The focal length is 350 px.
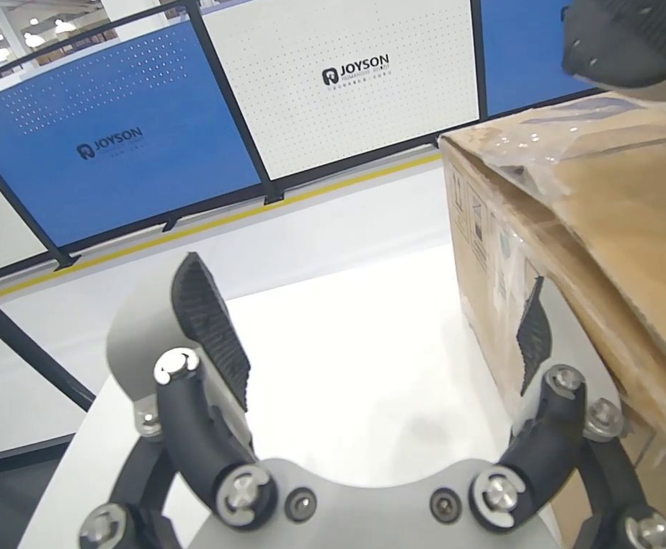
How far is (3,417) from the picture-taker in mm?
1389

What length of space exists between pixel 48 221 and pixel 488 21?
9.625 ft

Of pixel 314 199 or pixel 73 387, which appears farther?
pixel 314 199

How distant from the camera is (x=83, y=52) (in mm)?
1811

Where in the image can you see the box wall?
(662,256)

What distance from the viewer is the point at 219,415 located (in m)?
0.09

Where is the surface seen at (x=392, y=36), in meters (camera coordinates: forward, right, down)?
(1.861, 0.330, -1.358)

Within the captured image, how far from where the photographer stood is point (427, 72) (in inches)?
77.85

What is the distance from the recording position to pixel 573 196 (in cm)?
11.1

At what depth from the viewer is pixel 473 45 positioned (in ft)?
6.22

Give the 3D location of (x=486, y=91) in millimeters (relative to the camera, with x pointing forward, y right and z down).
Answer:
(2044, 969, -1169)

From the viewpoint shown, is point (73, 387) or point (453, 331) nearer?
point (453, 331)

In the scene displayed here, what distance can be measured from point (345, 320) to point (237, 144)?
6.638 feet

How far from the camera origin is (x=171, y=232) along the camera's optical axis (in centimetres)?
234.0

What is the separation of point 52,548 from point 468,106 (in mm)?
2495

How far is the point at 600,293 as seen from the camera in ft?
0.31

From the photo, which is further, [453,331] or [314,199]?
[314,199]

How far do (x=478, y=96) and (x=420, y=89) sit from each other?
0.39 m
